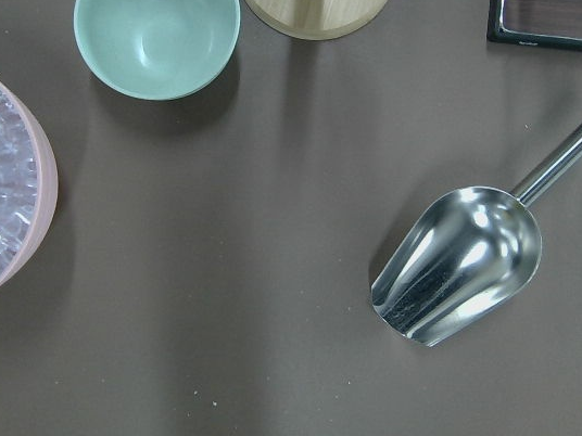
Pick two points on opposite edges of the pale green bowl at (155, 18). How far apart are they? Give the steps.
Real size ≈ 13.3 cm
Edges: (74, 18), (239, 18)
Size in the image = 239 - 74 = 165 px
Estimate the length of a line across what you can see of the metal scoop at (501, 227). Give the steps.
Real size ≈ 8.3 cm
Edges: (473, 186), (533, 273)
Size in the image = √((533 - 473)² + (273 - 186)²) = 106 px
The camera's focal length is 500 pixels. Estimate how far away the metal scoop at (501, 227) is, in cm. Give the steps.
Distance from the camera = focal length × real size / size in the image = 500 × 8.3 / 106 = 39.2 cm
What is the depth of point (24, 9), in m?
0.464
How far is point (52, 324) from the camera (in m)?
0.445
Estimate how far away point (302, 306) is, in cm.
44.0
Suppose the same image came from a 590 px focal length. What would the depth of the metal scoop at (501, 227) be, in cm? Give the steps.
Distance from the camera = focal length × real size / size in the image = 590 × 8.3 / 106 = 46.2 cm
